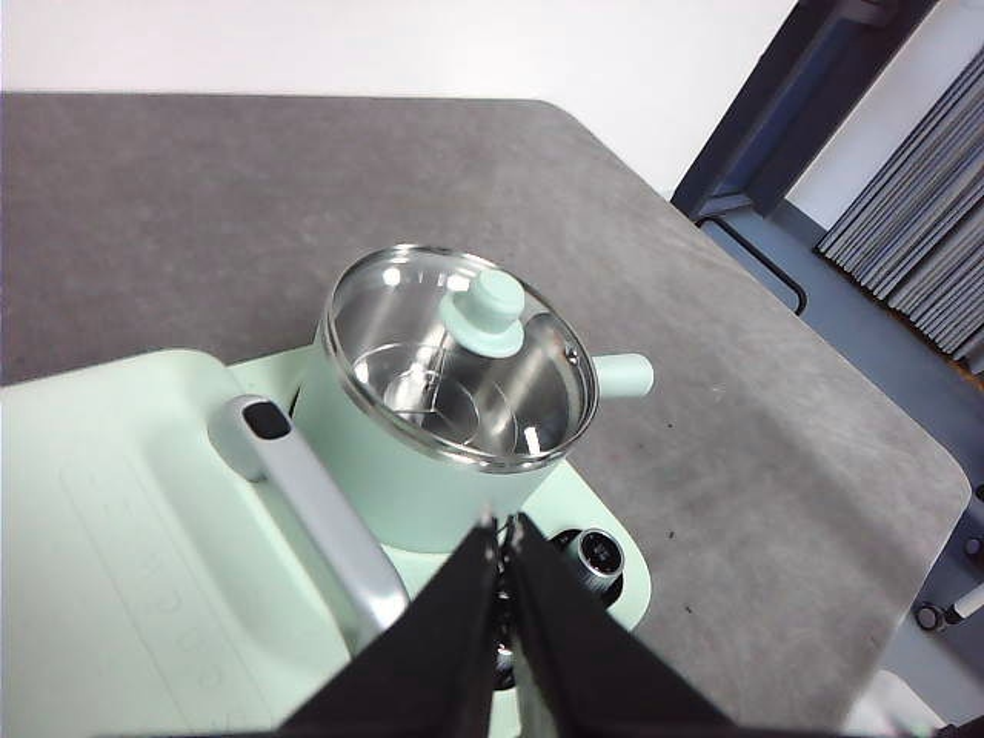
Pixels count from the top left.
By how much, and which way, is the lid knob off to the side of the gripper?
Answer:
1.3 cm left
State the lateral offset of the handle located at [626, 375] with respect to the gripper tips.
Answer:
8.3 cm right
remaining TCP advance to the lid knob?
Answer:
About 23.5 cm
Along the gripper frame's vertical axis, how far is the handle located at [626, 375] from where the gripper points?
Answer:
9.9 cm down
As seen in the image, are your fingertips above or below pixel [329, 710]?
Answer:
Above
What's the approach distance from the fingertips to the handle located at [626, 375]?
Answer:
About 33.9 cm
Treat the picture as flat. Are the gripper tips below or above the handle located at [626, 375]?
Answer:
Below
